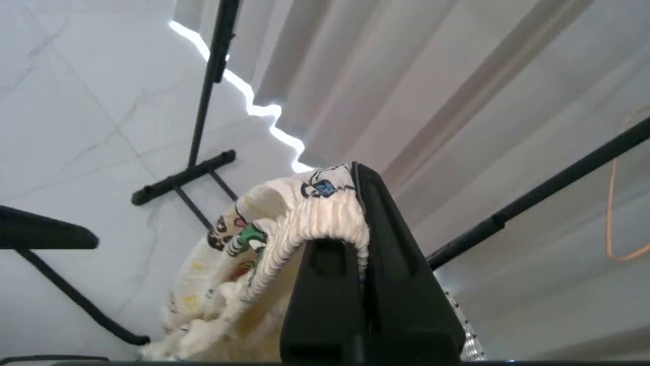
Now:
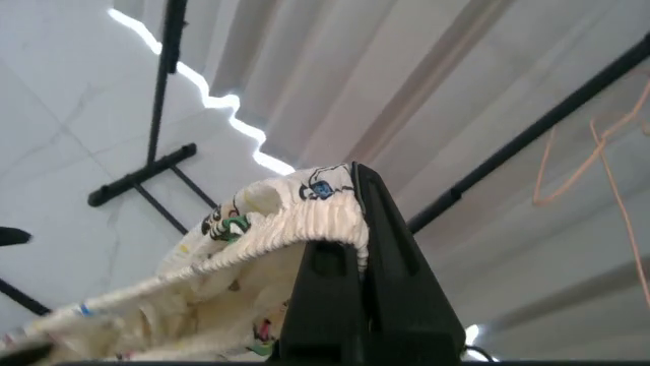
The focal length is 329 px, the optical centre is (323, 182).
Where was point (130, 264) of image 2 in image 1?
[164, 263]
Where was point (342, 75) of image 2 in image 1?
[384, 90]
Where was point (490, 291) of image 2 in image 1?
[530, 328]
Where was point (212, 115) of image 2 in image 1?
[254, 123]
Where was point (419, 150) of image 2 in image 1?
[461, 172]
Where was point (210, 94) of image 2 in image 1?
[254, 102]
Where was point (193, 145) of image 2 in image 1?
[232, 152]
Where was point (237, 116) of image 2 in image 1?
[277, 125]
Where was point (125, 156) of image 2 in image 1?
[169, 158]
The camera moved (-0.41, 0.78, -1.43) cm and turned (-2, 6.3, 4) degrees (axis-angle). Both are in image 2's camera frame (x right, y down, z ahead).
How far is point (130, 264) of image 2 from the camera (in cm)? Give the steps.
Same point in image 1: (164, 263)
Lens distortion: small
Without the rotation = (164, 263) rotated by (2, -6.3, -4) degrees = (125, 268)
Disparity in x = 125 - 130 = -5 px, too small to triangulate
Depth by eye ≈ 95.3 cm
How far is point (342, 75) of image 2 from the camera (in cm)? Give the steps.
Same point in image 1: (384, 90)
Lens distortion: small
Without the rotation = (384, 90) rotated by (2, -6.3, -4) degrees = (341, 76)
Disparity in x = 341 - 342 = -1 px, too small to triangulate
Depth by eye ≈ 100.7 cm
